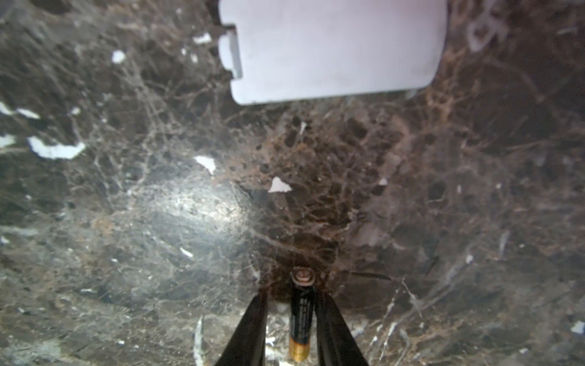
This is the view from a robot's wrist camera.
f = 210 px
[INFO] left/right shift for the marble @ <431, 211>: 5.5 centimeters to the right.
[INFO] sideways offset of the battery @ <303, 275> from fingertips: 0.7 centimeters to the right.
